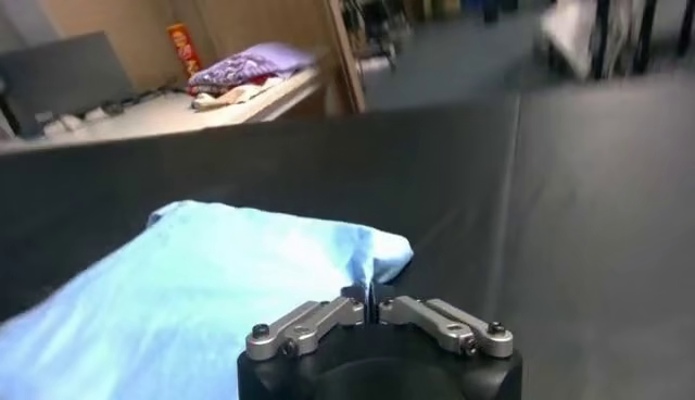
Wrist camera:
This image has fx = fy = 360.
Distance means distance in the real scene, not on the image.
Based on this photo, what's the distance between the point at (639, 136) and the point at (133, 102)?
1.528 metres
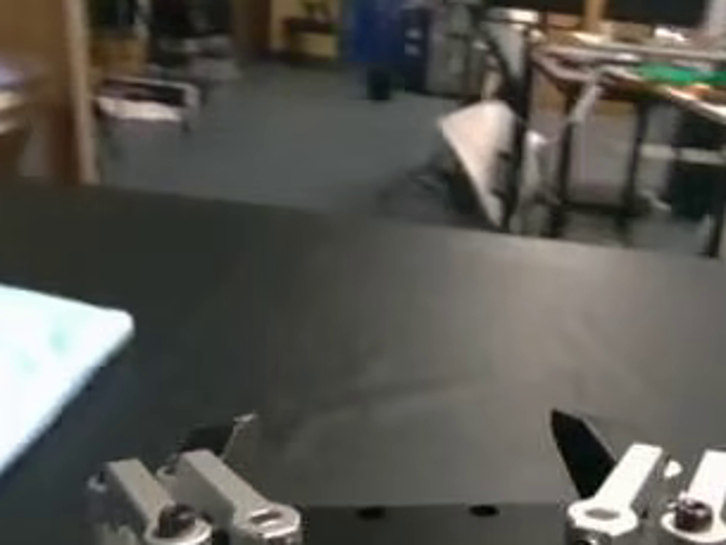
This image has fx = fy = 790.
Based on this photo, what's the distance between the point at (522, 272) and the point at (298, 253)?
0.175 metres
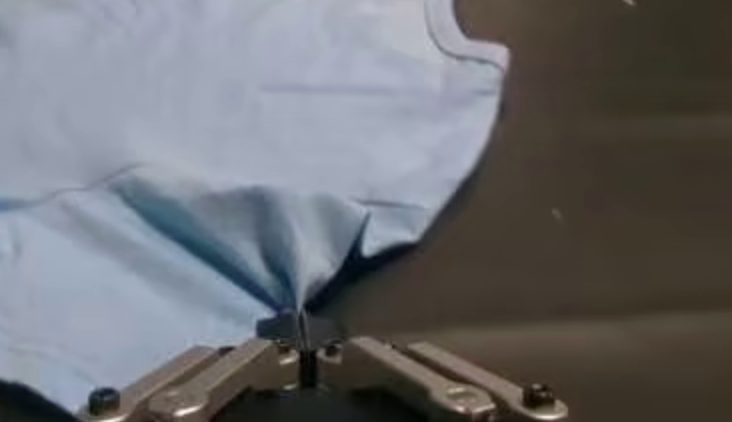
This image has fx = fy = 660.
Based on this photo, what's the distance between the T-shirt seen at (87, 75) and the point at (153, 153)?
0.082 metres
